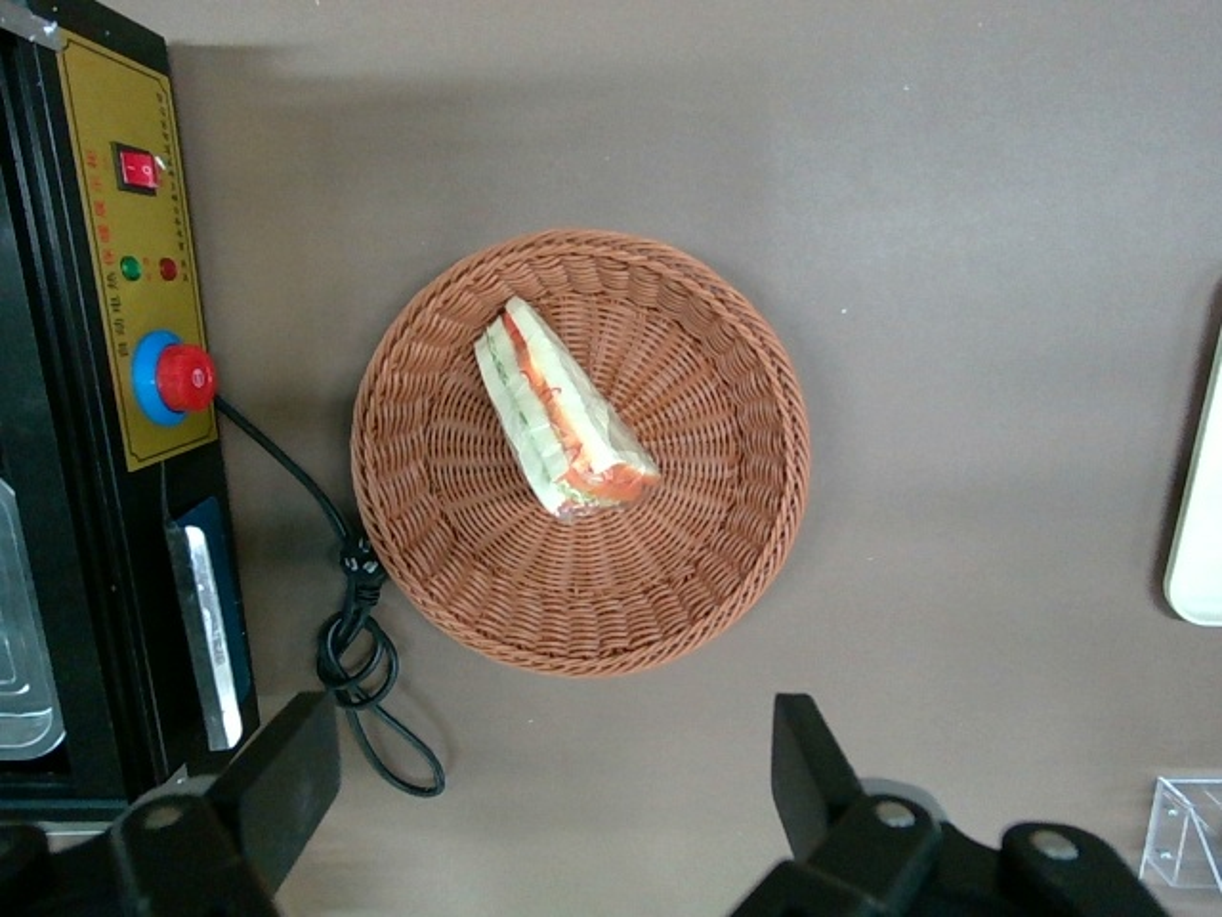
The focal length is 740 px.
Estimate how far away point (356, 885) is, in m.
0.616
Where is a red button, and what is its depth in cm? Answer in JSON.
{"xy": [178, 379], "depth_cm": 43.5}
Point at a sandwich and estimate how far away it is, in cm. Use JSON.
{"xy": [556, 413], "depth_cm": 41.6}
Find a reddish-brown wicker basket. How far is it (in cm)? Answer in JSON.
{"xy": [707, 554], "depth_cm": 51.5}
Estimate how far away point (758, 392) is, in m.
0.472
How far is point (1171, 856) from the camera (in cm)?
59.5
